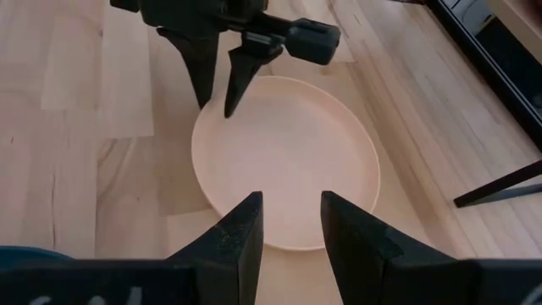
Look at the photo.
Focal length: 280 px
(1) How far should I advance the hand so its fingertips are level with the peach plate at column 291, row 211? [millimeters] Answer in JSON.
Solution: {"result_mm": 122}
